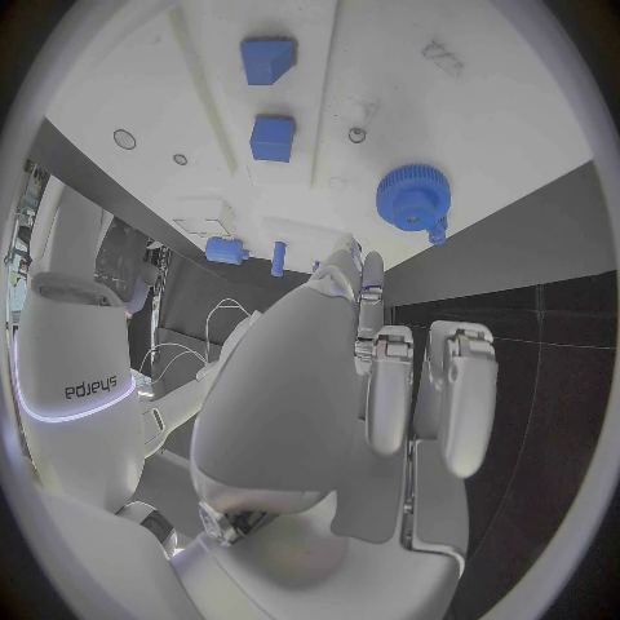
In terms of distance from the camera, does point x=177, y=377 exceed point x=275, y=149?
Yep.

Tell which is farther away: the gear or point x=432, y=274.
Point x=432, y=274.

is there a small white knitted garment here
Nope.

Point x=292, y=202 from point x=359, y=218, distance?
2.9 inches.

